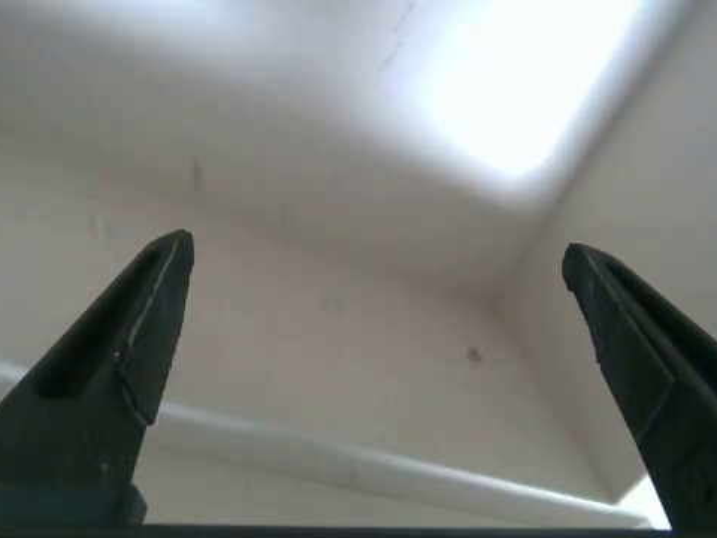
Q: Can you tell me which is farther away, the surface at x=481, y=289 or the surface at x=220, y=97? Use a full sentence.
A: Between the surface at x=481, y=289 and the surface at x=220, y=97, the more distant from the lens is the surface at x=481, y=289.
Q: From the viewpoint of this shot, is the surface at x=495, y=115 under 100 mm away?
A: Nope
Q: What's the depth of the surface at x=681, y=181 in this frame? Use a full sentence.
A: The estimated depth of the surface at x=681, y=181 from the camera is 193 mm.
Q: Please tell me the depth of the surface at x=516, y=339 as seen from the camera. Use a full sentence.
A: The picture puts the surface at x=516, y=339 at a depth of 255 mm.
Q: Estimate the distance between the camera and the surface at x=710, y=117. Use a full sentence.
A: The distance between the camera and the surface at x=710, y=117 comes out to 188 mm.
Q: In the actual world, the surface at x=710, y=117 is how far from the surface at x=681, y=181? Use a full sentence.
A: Between the surface at x=710, y=117 and the surface at x=681, y=181, the distance is 25 mm.
